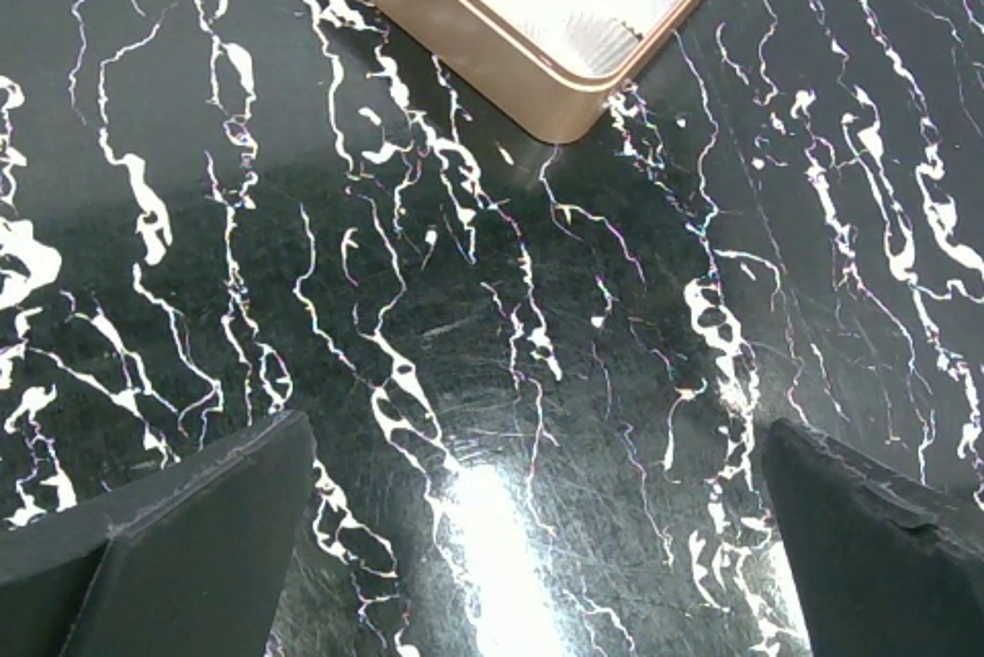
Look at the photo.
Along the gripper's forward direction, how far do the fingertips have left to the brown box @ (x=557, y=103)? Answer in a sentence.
The gripper's remaining advance to be level with the brown box @ (x=557, y=103) is 24.4cm.
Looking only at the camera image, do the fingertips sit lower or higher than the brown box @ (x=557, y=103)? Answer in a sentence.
The fingertips are lower in the camera image.
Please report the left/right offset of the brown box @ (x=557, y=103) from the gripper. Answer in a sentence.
The left/right displacement of the brown box @ (x=557, y=103) relative to the tool tip is 0.4cm right.
